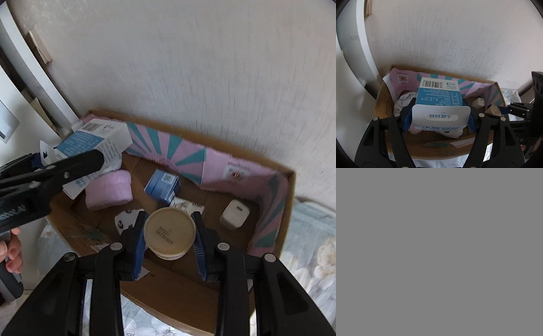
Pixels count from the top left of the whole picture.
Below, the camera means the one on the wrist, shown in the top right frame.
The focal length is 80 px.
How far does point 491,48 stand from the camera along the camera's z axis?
131 millimetres

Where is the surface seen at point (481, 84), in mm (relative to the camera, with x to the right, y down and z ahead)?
(120, 1, 206)

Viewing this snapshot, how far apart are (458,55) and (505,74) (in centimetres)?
20.4

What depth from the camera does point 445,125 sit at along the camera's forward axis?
0.274ft

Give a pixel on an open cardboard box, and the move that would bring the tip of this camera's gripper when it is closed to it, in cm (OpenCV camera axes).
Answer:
[426, 148], offset (-2.4, 8.5, -2.2)

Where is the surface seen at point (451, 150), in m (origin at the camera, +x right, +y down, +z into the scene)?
(0.021, 0.119, 0.105)

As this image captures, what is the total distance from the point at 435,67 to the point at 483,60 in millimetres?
115

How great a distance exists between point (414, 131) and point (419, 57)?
0.554 ft

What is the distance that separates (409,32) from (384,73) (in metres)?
0.133

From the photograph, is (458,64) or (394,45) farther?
(458,64)

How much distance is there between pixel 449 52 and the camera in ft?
0.469

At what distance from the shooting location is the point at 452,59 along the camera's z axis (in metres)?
0.159

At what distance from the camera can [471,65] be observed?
17.3cm

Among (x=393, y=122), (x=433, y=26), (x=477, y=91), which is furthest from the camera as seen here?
(x=477, y=91)

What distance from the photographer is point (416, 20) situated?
8.7 cm

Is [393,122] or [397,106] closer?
[393,122]

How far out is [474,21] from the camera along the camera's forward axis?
0.088 meters

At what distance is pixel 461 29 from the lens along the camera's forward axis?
0.340 ft
